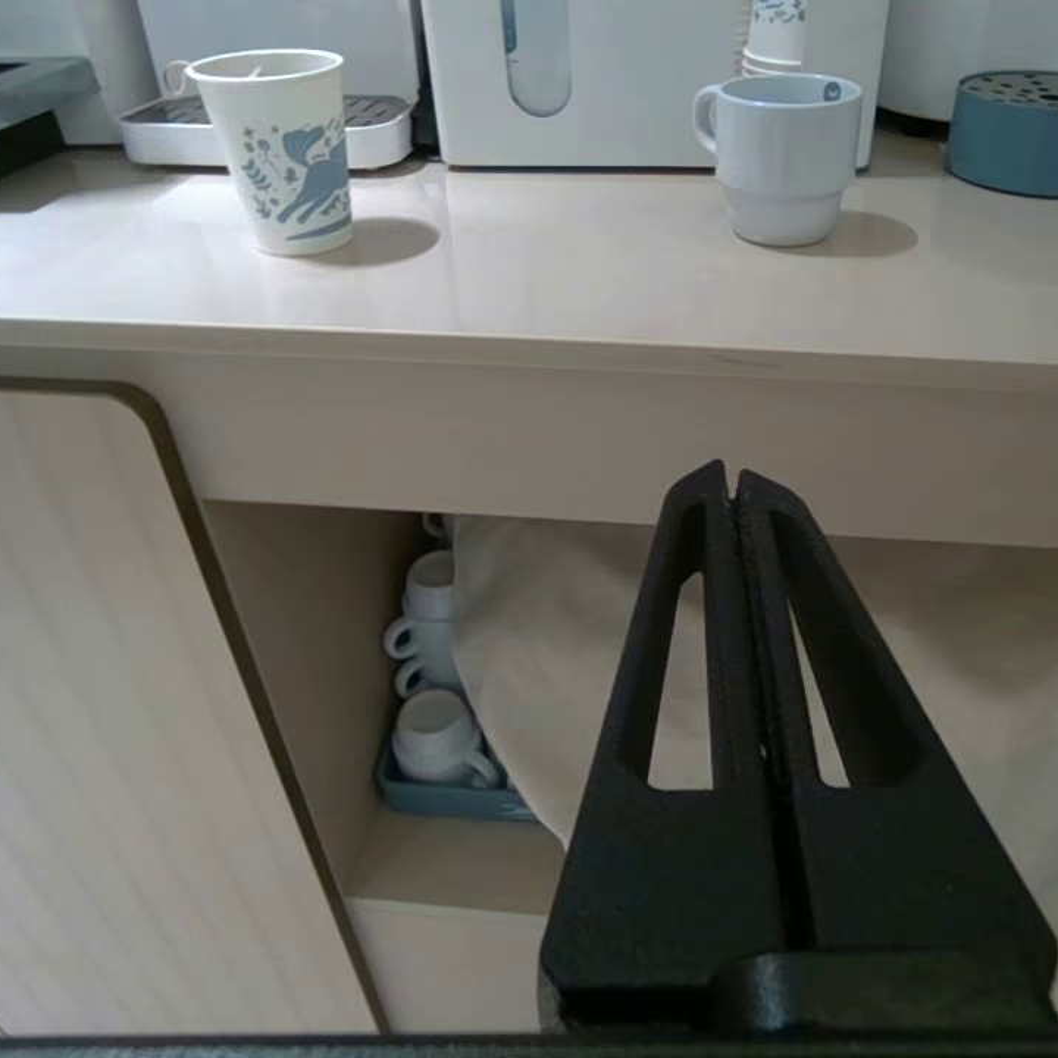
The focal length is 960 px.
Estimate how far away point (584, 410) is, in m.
0.454
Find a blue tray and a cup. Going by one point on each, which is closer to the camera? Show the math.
Blue tray: at (416, 798), depth ~ 81.3 cm
Cup: at (775, 122), depth ~ 48.0 cm
Compare the depths: 48.0 < 81.3
Closer to the camera: cup
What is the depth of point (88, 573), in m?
0.545
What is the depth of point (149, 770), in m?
0.655
